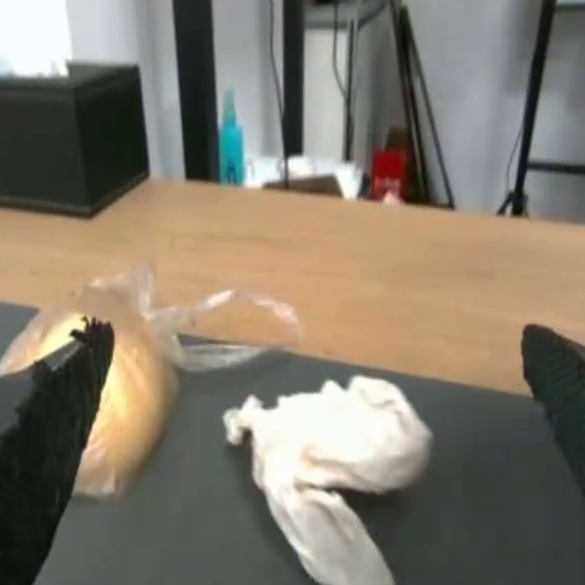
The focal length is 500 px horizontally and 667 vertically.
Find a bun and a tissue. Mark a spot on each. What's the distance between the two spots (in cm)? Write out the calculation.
Bun: pixel (127, 391), depth ≈ 23.5 cm
Tissue: pixel (333, 453), depth ≈ 20.8 cm
Gap in the image plane ≈ 9.6 cm
Depth gap = 23.5 − 20.8 = 2.7 cm
Total distance = √(gap in the image plane² + depth gap²) = √(9.6² + 2.7²) = 10.0 cm
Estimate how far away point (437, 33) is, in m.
2.356
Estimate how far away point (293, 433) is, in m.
0.217
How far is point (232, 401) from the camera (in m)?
0.284
